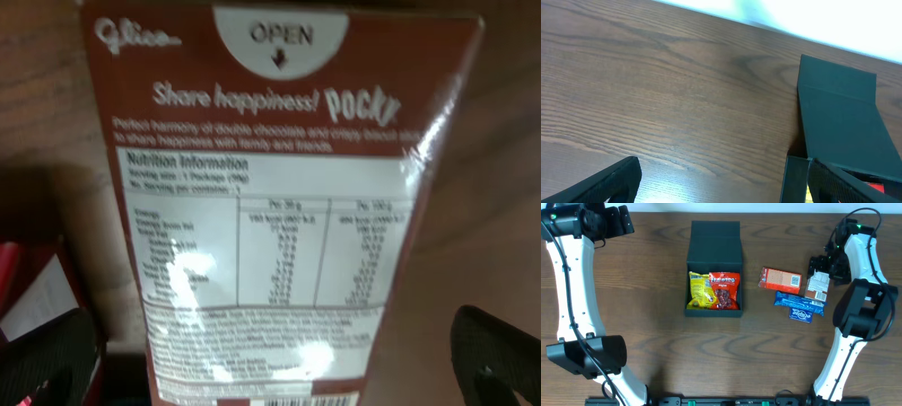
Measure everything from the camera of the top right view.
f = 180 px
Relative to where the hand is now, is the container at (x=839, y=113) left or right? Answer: Right.
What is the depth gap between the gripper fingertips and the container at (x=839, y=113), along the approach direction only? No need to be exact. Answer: 28 centimetres.
